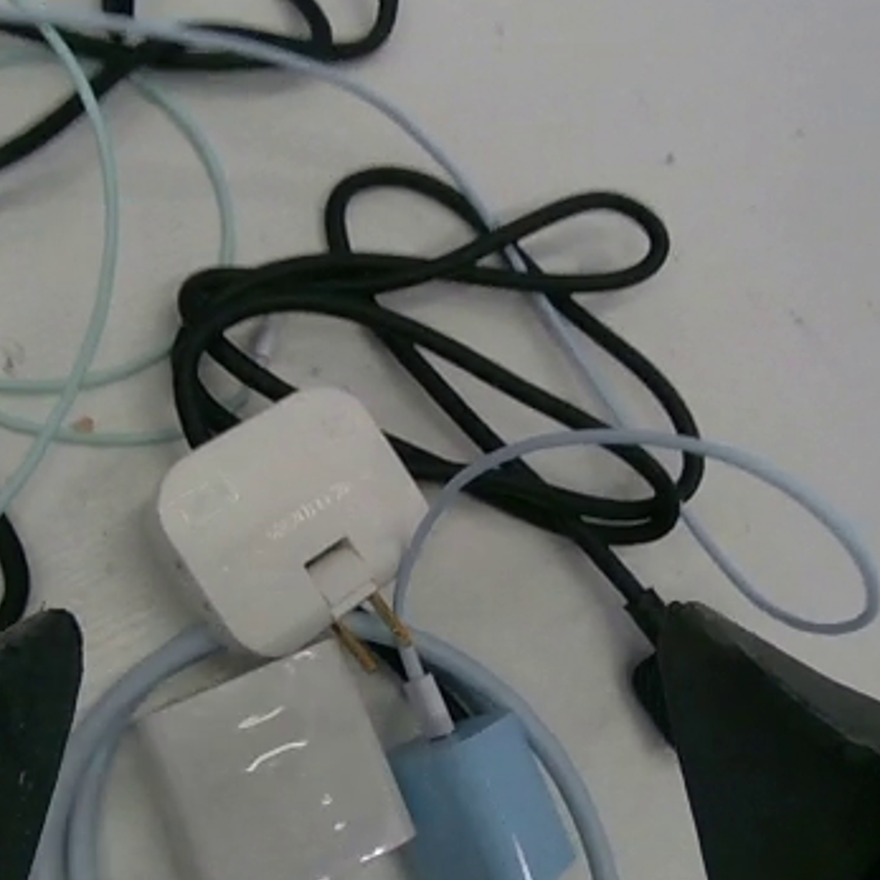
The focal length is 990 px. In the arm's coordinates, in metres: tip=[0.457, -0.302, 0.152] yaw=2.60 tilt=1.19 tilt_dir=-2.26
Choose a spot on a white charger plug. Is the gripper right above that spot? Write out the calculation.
White charger plug: at (285, 523)
Where the gripper would land: (244, 687)
Gap right in the image ≈ 0.007 m
Gap up in the image ≈ 0.040 m
Image right, in the arm's axes = (cos(yaw), sin(yaw)) = (cos(2.60), sin(2.60)) = (-0.857, 0.516)
Image up, in the arm's axes = (-sin(yaw), cos(yaw)) = (-0.516, -0.857)
Move = gap right * image right + gap up * image up = 0.007 * (-0.857, 0.516) + 0.040 * (-0.516, -0.857) = (-0.027, -0.031) m
Target = tip + move = (0.457, -0.302) + (-0.027, -0.031) = (0.430, -0.333) m
Length of the move = sqrt((-0.027)^2 + (-0.031)^2) = 0.041 m
Lined up (within 0.02 m)? 0.041 >= 0.02, so no
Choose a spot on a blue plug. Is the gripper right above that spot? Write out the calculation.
Blue plug: at (493, 843)
Where the gripper would land: (244, 687)
Gap right in the image ≈ 0.061 m
Gap up in the image ≈ -0.037 m
Image right, in the arm's axes = (cos(yaw), sin(yaw)) = (cos(2.60), sin(2.60)) = (-0.857, 0.516)
Image up, in the arm's axes = (-sin(yaw), cos(yaw)) = (-0.516, -0.857)
Move = gap right * image right + gap up * image up = 0.061 * (-0.857, 0.516) + (-0.037) * (-0.516, -0.857) = (-0.033, 0.063) m
Target = tip + move = (0.457, -0.302) + (-0.033, 0.063) = (0.424, -0.239) m
Length of the move = sqrt((-0.033)^2 + 0.063^2) = 0.071 m
Lined up (within 0.02 m)? 0.071 >= 0.02, so no
